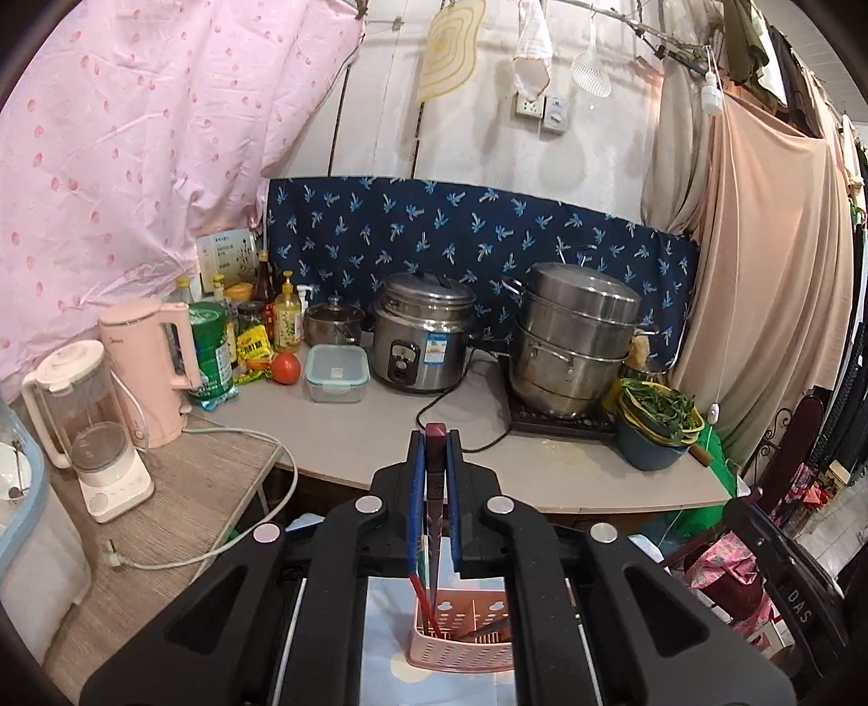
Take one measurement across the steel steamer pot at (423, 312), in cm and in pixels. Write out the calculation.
Actual size ≈ 22.7 cm
Edges: (374, 329), (469, 335)
Size in pixels = √((469 - 374)² + (335 - 329)²) = 95 px
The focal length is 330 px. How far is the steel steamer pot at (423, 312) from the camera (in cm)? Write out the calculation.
Distance from the camera = focal length × actual size / size in pixels = 330 × 22.7 / 95 = 78.9 cm
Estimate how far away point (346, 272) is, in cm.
103.9
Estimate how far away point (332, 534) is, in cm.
6.5
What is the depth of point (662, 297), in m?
0.872
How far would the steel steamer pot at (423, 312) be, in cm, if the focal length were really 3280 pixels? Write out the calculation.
Distance from the camera = focal length × actual size / size in pixels = 3280 × 22.7 / 95 = 783.7 cm
